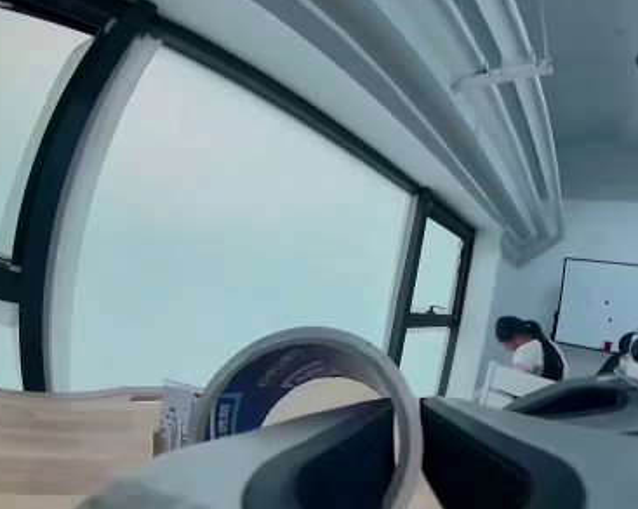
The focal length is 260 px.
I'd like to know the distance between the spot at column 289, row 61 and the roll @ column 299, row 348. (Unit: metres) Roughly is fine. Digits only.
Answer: 1.02
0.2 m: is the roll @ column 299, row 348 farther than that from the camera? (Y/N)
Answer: N
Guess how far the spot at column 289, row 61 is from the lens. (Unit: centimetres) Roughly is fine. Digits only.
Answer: 83
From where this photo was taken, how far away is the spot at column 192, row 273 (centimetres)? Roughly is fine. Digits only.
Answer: 94
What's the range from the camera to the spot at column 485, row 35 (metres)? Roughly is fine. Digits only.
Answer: 0.67
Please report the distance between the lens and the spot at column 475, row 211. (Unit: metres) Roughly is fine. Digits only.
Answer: 1.65
